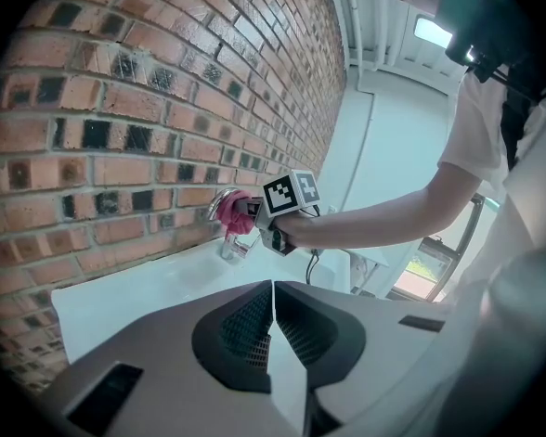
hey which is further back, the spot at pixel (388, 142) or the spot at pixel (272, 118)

I think the spot at pixel (388, 142).

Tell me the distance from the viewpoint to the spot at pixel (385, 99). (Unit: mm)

Roughly 1022 millimeters from the viewpoint.

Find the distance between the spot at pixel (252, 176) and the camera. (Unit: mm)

About 521 millimeters.

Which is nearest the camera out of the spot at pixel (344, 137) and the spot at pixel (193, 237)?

It looks like the spot at pixel (193, 237) is nearer.

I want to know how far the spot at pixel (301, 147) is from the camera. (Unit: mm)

I'd say 794 millimeters.

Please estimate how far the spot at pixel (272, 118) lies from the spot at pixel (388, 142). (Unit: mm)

My estimate is 1506 millimeters.

